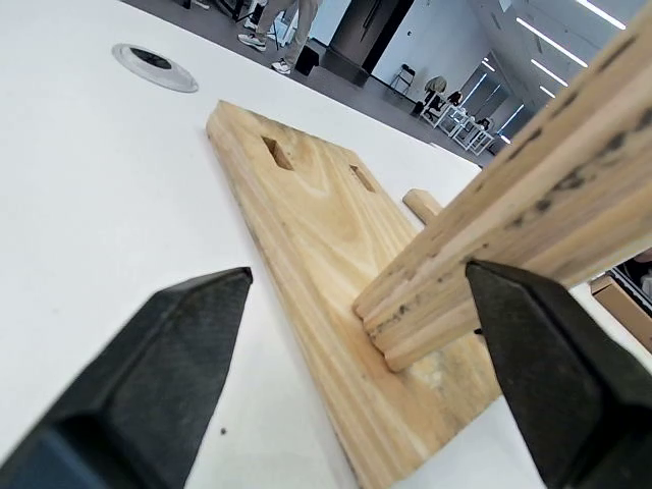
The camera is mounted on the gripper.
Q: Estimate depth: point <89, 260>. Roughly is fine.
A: 14 cm
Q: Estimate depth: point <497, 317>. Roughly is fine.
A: 8 cm
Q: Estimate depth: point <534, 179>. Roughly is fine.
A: 9 cm
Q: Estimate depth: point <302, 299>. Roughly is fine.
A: 16 cm
